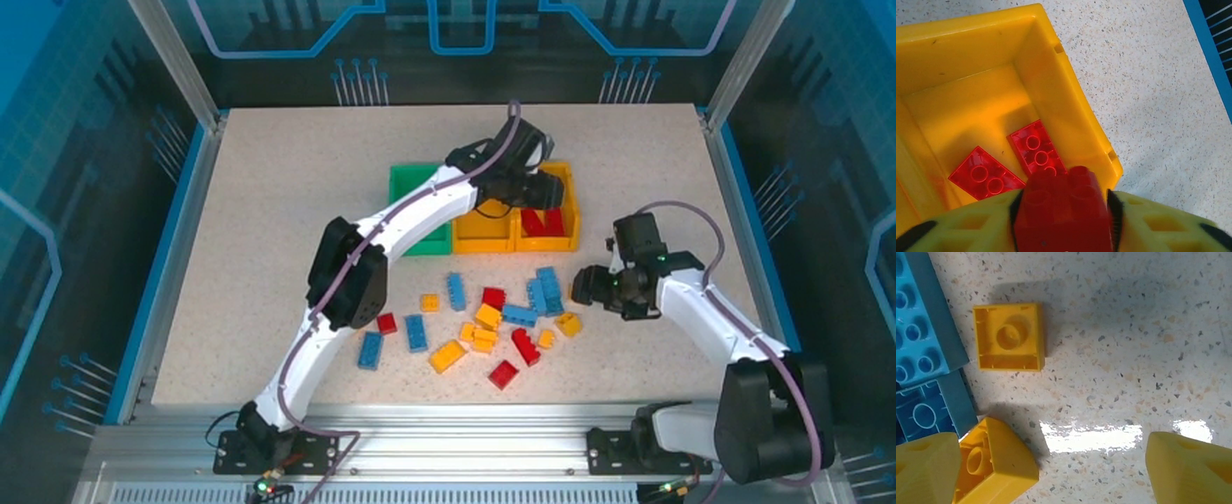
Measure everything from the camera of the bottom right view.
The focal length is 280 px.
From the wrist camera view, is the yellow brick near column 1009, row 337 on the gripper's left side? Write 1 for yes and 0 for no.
1
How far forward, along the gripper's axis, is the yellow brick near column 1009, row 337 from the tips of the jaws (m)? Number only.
0.056
